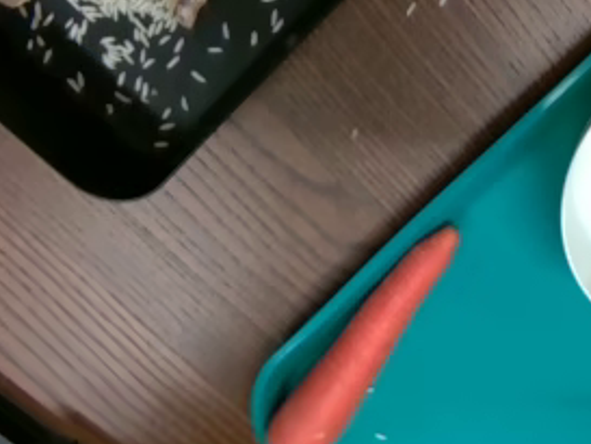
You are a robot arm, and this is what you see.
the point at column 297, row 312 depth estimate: 34cm
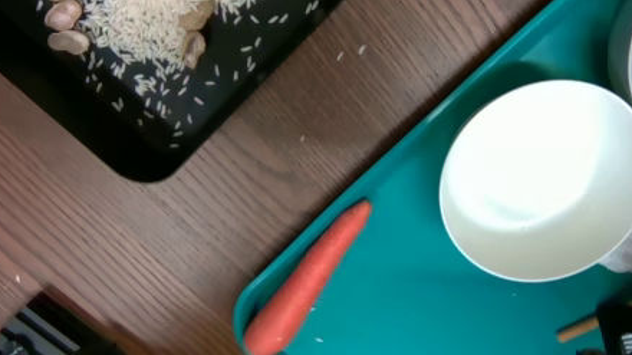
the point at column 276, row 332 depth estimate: 31cm
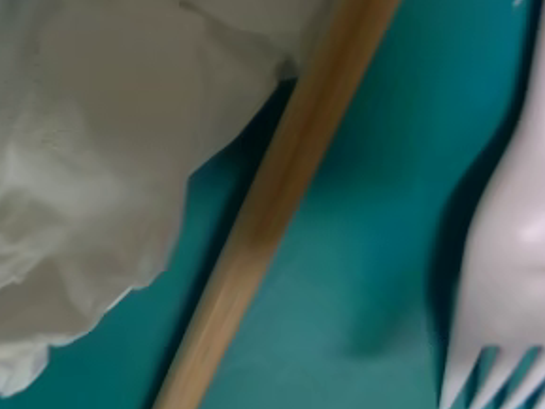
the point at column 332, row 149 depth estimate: 10cm
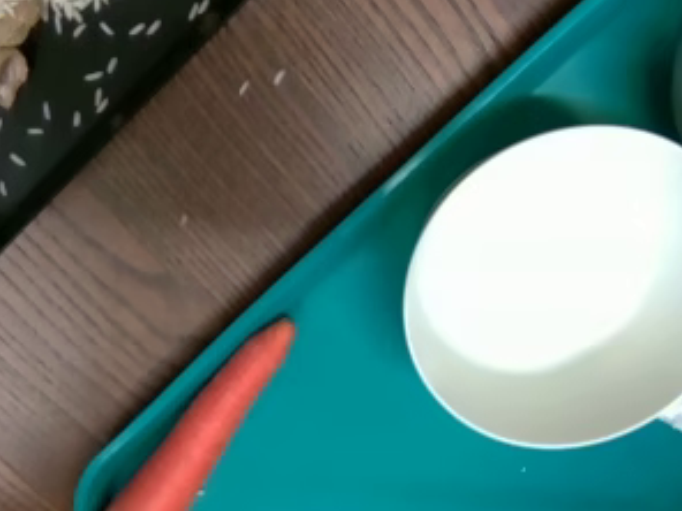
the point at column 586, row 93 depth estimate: 30cm
